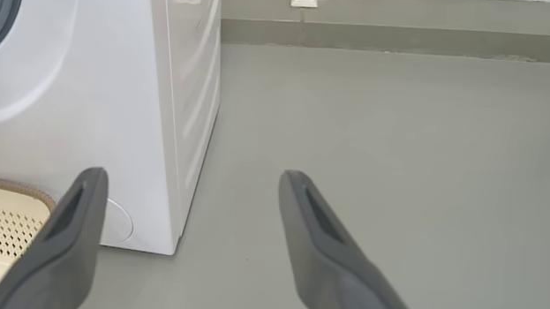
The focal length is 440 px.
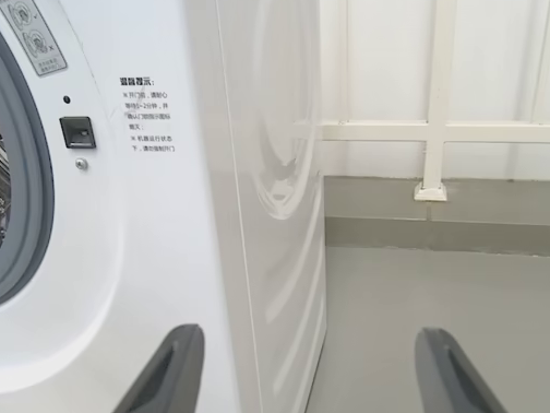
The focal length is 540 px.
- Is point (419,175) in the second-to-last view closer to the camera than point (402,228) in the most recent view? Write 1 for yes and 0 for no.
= 1
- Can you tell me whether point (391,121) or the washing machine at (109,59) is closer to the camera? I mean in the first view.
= washing machine at (109,59)
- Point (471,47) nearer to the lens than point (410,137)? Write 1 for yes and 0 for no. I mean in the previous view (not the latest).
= 0
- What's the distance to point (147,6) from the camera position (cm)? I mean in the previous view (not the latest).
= 36.3
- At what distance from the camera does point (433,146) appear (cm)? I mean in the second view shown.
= 114.5
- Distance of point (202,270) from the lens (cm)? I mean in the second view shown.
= 37.1
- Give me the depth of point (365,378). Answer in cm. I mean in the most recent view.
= 76.8
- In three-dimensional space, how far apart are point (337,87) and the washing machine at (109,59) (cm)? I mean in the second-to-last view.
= 69.7
